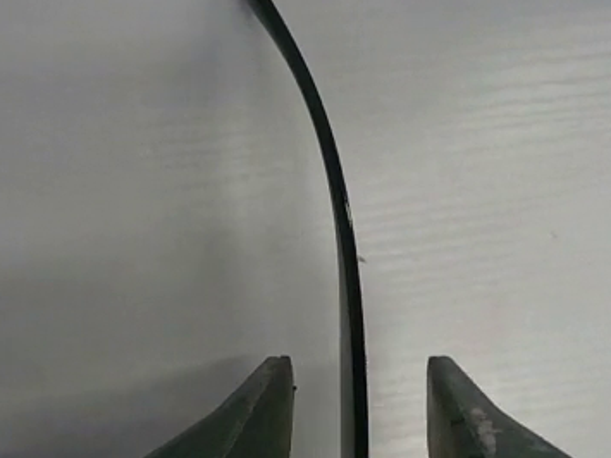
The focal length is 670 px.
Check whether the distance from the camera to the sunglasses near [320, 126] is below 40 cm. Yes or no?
yes

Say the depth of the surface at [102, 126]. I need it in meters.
0.161 m

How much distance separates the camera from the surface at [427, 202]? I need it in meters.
0.172 m

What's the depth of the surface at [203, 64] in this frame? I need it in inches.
6.5 in

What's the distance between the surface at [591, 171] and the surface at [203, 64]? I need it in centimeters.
10.5 cm

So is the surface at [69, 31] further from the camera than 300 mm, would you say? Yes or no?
no

